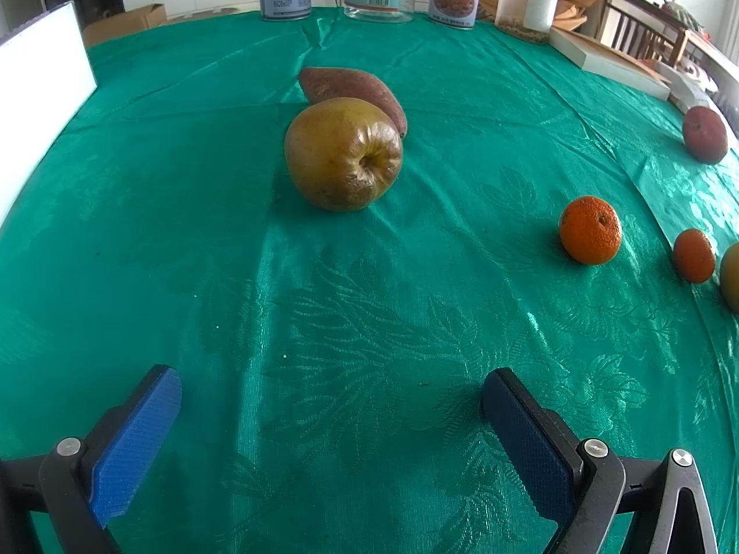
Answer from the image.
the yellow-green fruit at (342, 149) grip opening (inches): 1.8
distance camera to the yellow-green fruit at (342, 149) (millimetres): 124
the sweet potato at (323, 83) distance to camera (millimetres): 173
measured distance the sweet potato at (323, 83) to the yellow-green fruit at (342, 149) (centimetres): 7.4
